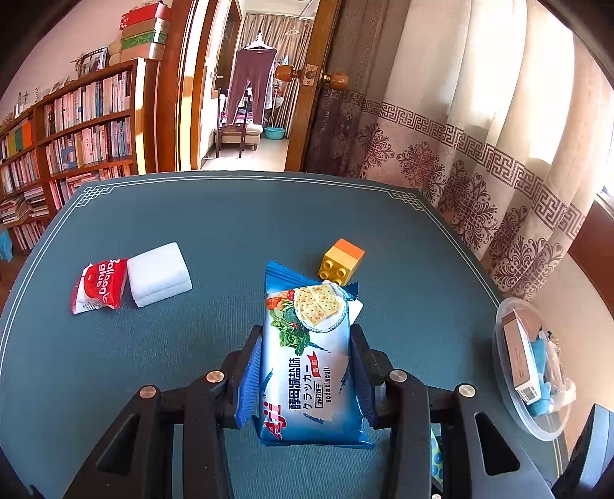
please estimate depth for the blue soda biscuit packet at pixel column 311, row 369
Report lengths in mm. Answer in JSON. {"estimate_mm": 101}
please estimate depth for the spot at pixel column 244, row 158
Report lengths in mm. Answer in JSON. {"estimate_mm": 2710}
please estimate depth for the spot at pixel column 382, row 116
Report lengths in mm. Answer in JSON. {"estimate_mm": 538}
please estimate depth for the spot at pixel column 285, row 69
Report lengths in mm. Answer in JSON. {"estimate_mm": 432}
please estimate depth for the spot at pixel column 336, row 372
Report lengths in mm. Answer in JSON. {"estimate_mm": 101}
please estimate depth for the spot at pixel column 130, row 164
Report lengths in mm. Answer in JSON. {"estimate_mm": 853}
